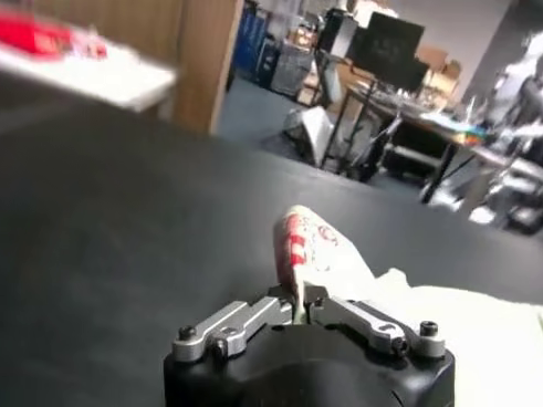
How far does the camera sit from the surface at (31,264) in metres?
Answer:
0.242
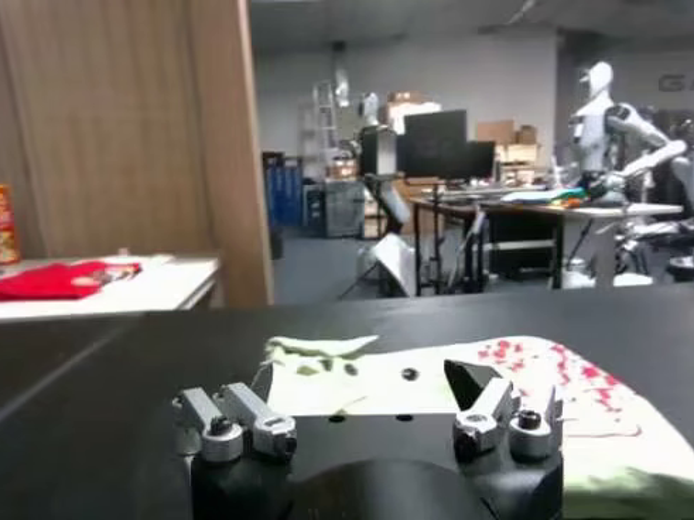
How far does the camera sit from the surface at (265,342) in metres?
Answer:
0.555
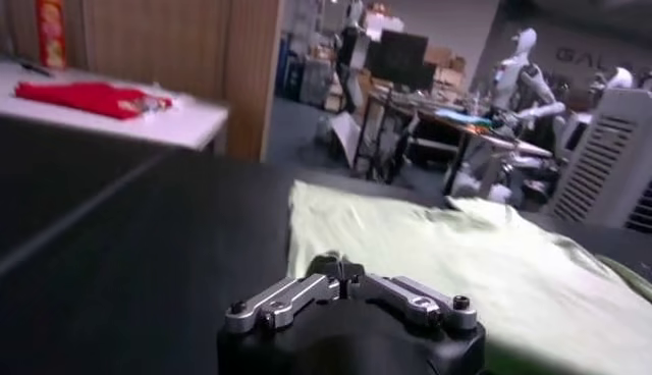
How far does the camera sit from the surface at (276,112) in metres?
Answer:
5.057
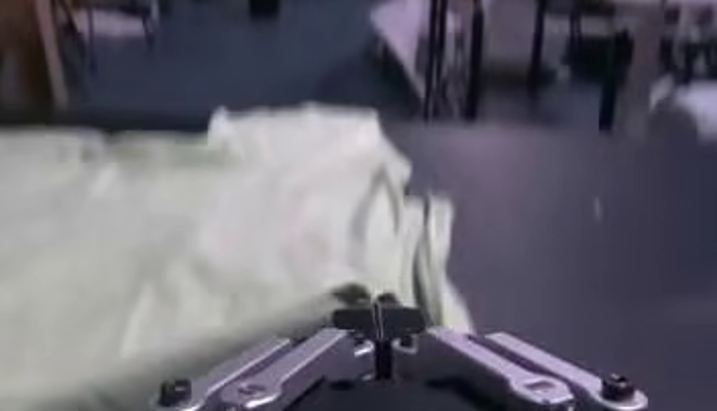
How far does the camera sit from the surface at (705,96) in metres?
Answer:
2.618
